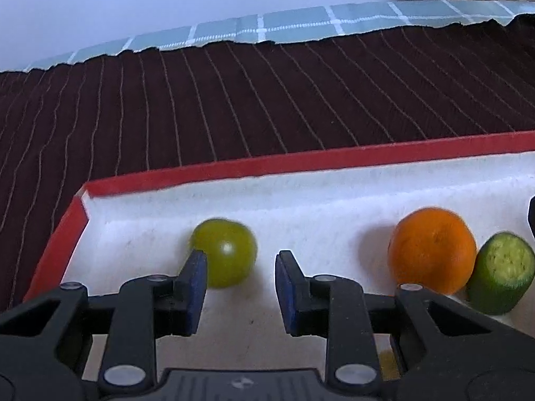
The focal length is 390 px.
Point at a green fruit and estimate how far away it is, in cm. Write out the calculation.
Pixel: (229, 246)
Edges: (212, 218), (239, 281)
Span in the image = sqrt((239 - 212)**2 + (281 - 218)**2) = 69 px
True span ~ 3.3 cm
Depth = focal length * true span / span in the image = 390 * 3.3 / 69 = 18.7 cm
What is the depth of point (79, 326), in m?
0.082
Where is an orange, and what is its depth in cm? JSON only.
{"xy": [433, 246], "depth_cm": 15.0}
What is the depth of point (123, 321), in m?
0.078
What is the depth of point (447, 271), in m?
0.146
